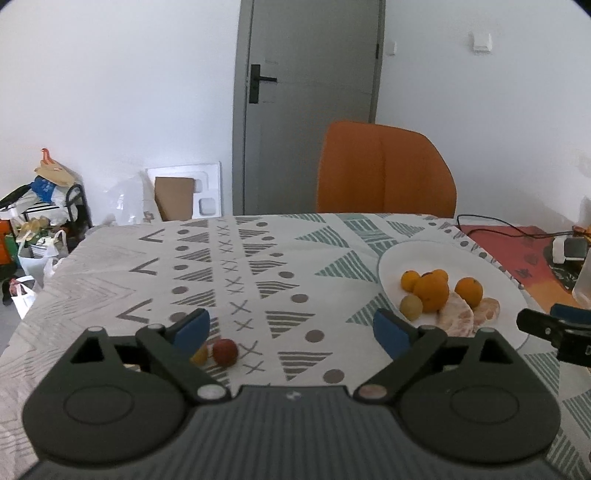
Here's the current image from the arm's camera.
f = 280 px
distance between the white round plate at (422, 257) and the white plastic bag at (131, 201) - 149cm.
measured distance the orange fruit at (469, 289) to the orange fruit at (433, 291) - 6cm.
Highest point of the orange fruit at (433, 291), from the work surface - 4cm.
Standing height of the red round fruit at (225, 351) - 2cm.
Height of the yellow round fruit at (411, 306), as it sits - 3cm.
